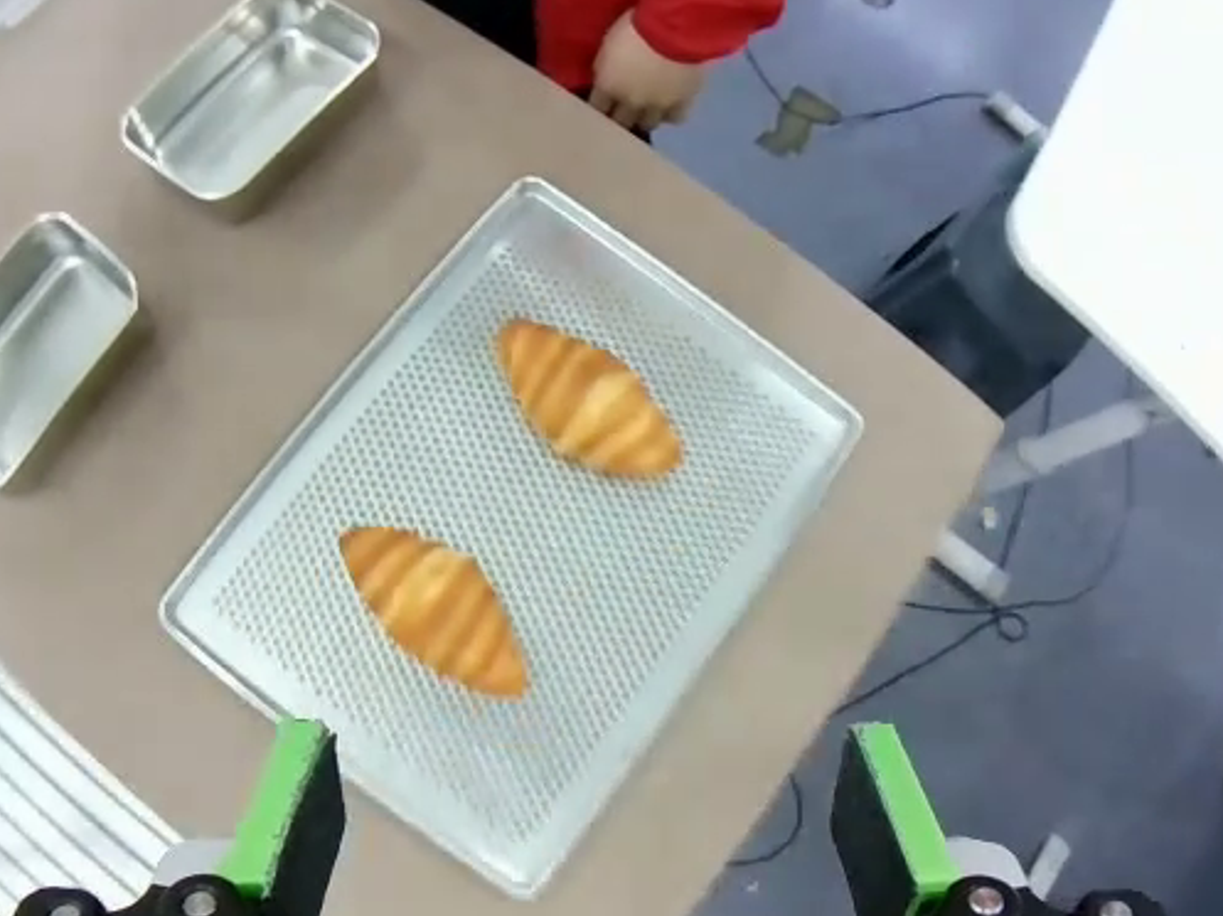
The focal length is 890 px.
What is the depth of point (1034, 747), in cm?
154.4
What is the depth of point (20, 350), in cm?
55.8
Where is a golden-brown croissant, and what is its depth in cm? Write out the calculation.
Location: (586, 405)
Opposite edges: (507, 324), (657, 474)
Apparent size = √((657 - 507)² + (474 - 324)²) = 212 px
True size ≈ 13.9 cm
Depth = focal length × true size / apparent size = 890 × 13.9 / 212 = 58.4 cm
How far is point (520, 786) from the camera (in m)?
0.552
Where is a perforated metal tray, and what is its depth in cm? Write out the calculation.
Location: (626, 579)
Opposite edges: (331, 390), (699, 667)
Apparent size = √((699 - 331)² + (667 - 390)²) = 461 px
True size ≈ 30.8 cm
Depth = focal length × true size / apparent size = 890 × 30.8 / 461 = 59.5 cm
